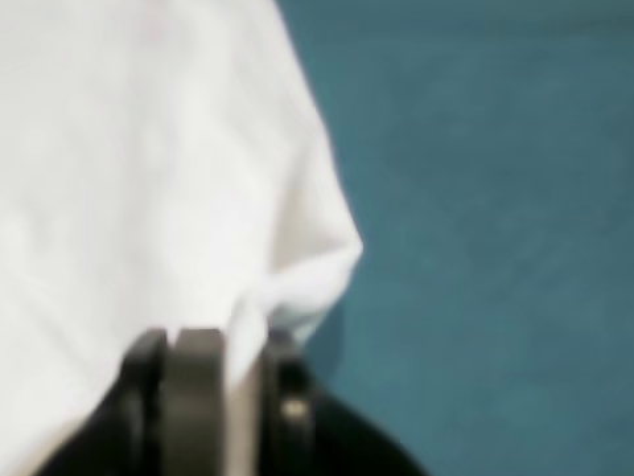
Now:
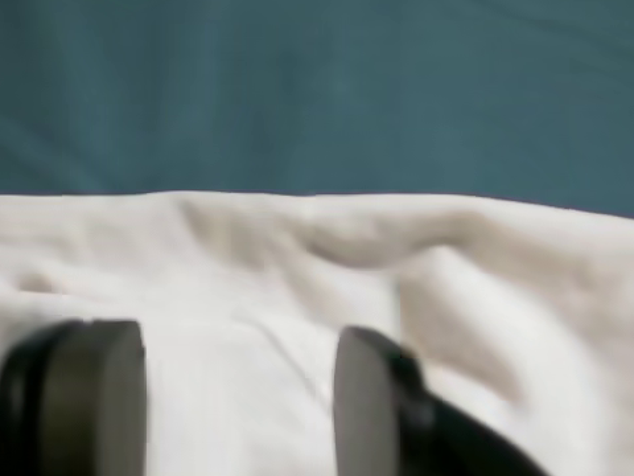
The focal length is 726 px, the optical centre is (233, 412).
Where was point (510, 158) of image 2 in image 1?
out of view
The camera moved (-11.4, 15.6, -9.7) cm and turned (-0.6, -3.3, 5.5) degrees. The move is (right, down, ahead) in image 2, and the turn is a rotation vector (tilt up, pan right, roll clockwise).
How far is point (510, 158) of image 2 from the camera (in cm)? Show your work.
In image 1: out of view, so can't triangulate
Depth by eye ≈ 21.3 cm
